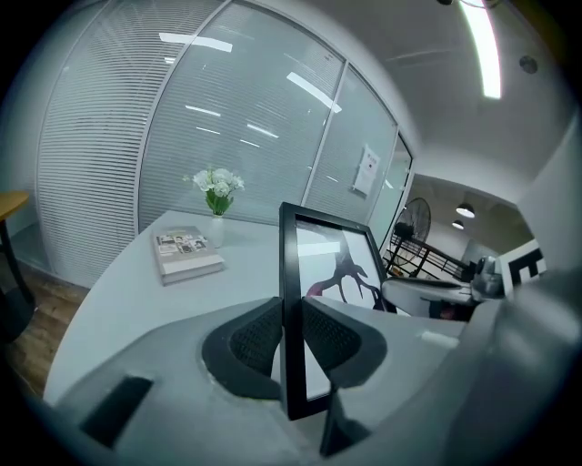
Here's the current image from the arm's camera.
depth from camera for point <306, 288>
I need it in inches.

4.9 in

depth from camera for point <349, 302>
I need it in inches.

5.2 in

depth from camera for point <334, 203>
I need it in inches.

48.8 in

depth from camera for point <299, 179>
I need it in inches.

38.4 in

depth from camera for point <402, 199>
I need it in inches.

80.7 in

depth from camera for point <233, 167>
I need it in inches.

29.1 in

